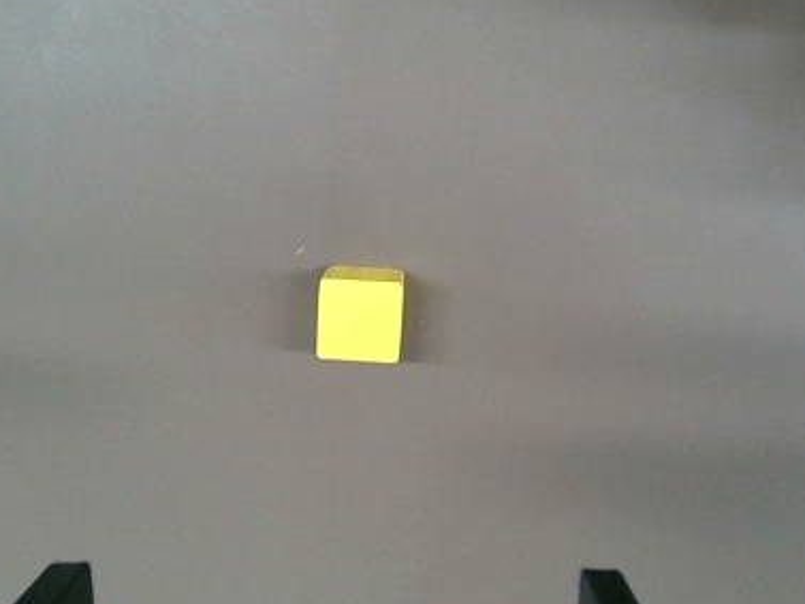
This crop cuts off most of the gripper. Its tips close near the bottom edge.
(1) remaining TCP advance to the yellow block, in cm?
Solution: 32
(2) To get the yellow block straight ahead of the gripper, up or down in its camera view?
Solution: up
